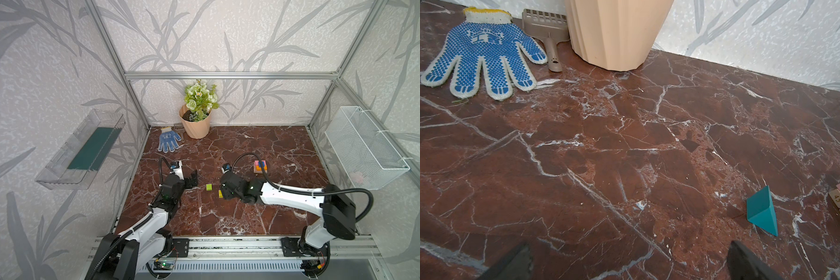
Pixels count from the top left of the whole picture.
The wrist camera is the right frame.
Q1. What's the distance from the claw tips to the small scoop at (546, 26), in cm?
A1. about 39.6 centimetres

